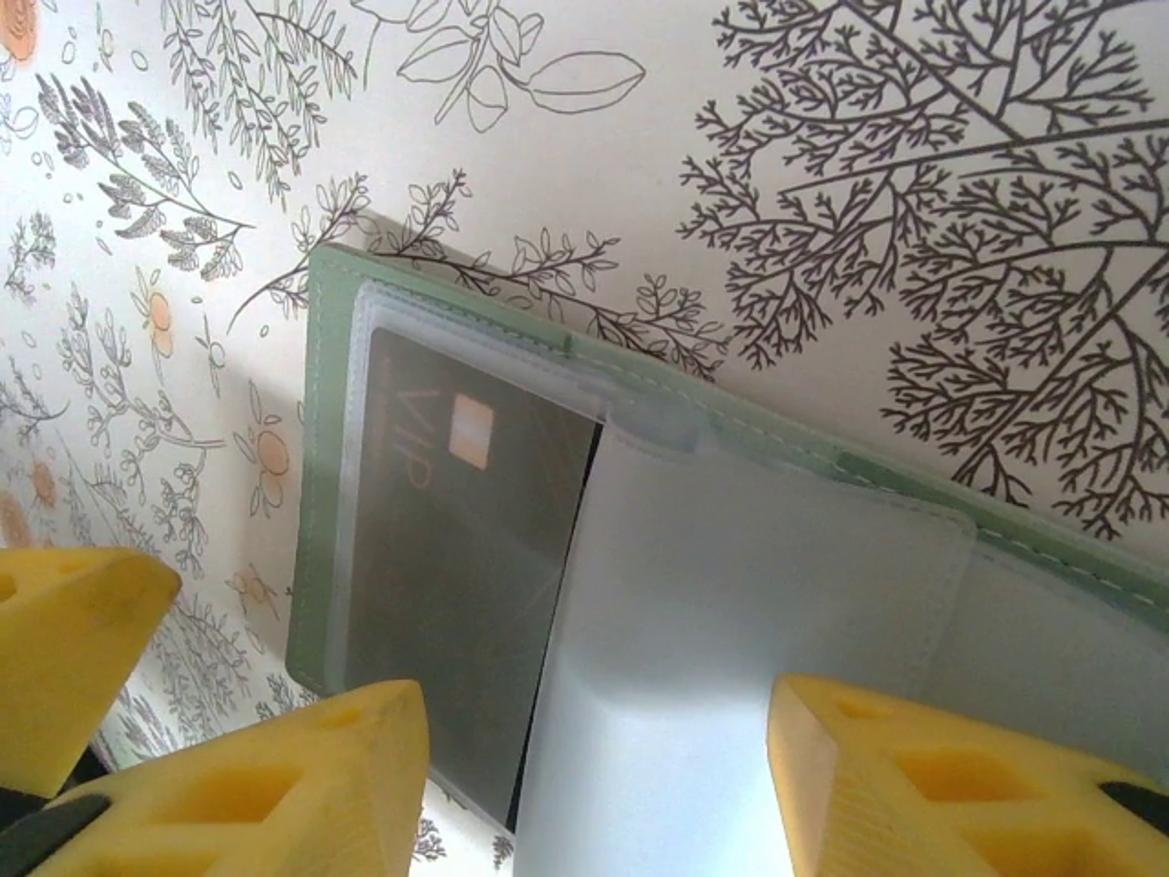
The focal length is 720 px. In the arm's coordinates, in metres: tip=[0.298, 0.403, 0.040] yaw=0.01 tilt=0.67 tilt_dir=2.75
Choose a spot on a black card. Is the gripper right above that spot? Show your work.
Black card: pixel (472, 475)
Spot straight below the gripper: (649, 669)
Offset right in the picture ≈ -0.036 m
Offset up in the picture ≈ 0.023 m
Picture right, in the arm's axes = (cos(yaw), sin(yaw)) = (cos(0.01), sin(0.01)) = (1.000, 0.010)
Picture up, in the arm's axes = (-sin(yaw), cos(yaw)) = (-0.010, 1.000)
Move = offset right × picture right + offset up × picture up = -0.036 × (1.000, 0.010) + 0.023 × (-0.010, 1.000) = (-0.036, 0.023) m
Target = tip + move = (0.298, 0.403) + (-0.036, 0.023) = (0.262, 0.426) m
Distance to move = √((-0.036)² + 0.023²) = 0.043 m
Lined up (within 0.02 m)? 0.043 ≥ 0.02, so no
